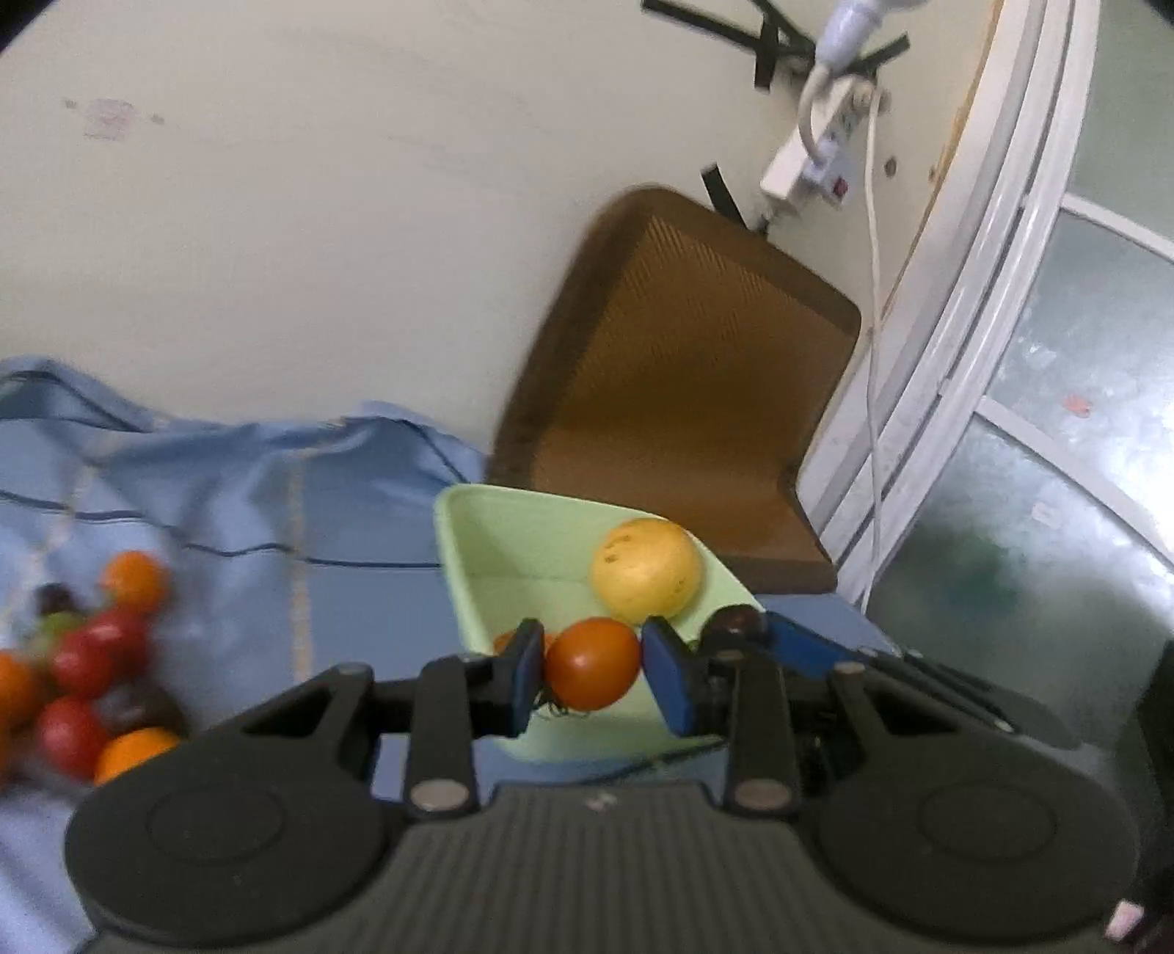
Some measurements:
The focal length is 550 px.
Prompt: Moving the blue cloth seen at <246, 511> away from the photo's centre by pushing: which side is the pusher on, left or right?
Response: right

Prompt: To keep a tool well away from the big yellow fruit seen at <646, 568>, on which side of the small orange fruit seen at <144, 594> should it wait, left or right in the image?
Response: left

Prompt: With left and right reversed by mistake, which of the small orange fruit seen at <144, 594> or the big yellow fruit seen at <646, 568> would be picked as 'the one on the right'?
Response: the small orange fruit

